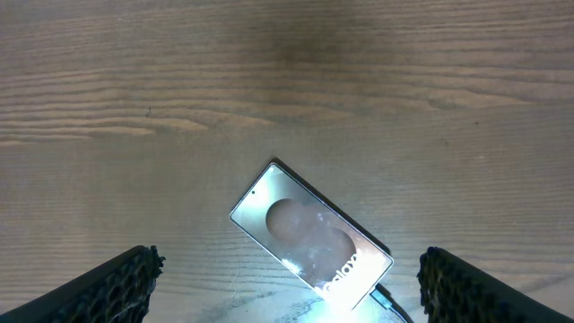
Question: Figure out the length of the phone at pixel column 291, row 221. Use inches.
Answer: 6.4

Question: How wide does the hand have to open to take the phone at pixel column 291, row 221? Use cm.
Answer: 8.1

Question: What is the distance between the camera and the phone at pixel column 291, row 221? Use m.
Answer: 0.303

